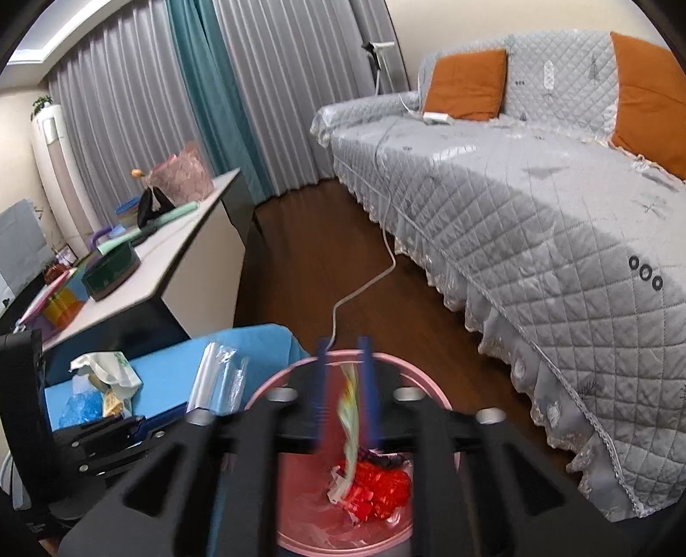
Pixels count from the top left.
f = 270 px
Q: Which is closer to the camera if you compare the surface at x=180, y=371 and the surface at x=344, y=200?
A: the surface at x=180, y=371
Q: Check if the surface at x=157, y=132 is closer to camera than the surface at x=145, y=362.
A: no
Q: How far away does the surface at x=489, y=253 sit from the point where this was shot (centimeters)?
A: 39.8 cm
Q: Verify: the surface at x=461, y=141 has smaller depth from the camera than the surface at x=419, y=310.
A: yes
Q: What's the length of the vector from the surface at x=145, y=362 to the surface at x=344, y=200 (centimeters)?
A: 144.7 cm
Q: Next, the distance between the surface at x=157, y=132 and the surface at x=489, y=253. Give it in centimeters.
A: 233.2 cm
